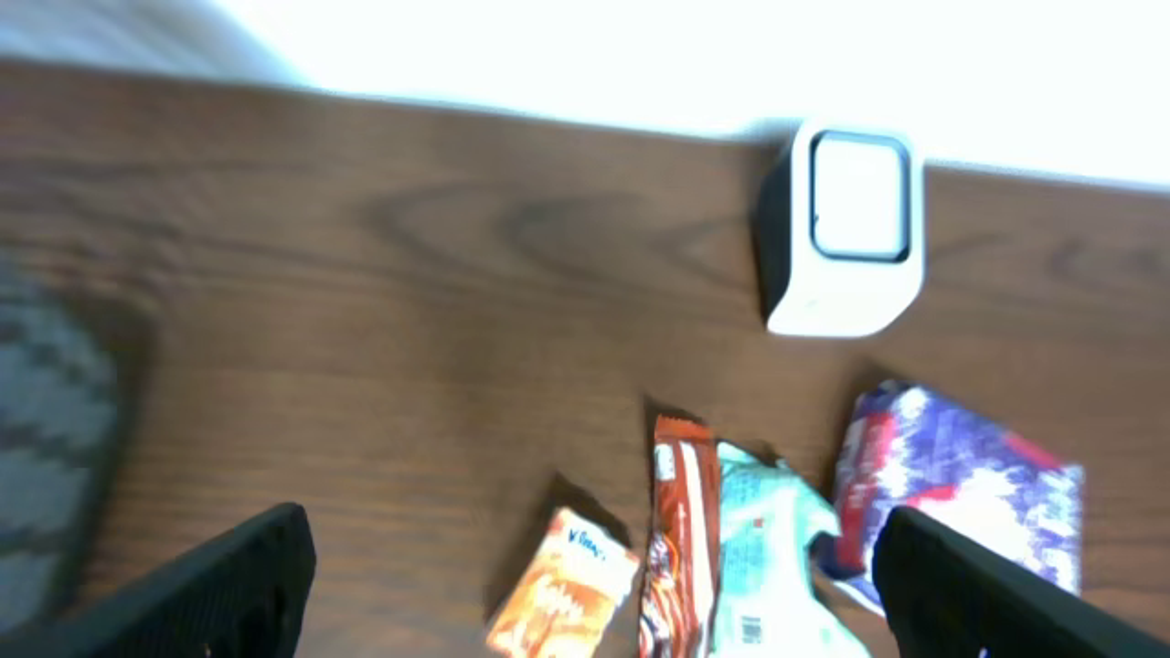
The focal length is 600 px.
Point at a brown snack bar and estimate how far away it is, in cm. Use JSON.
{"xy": [680, 587], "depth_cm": 30.9}
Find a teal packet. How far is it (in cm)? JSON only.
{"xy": [774, 622], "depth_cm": 29.8}
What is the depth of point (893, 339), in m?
0.423
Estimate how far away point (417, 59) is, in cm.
39.1
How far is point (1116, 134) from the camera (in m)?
0.463
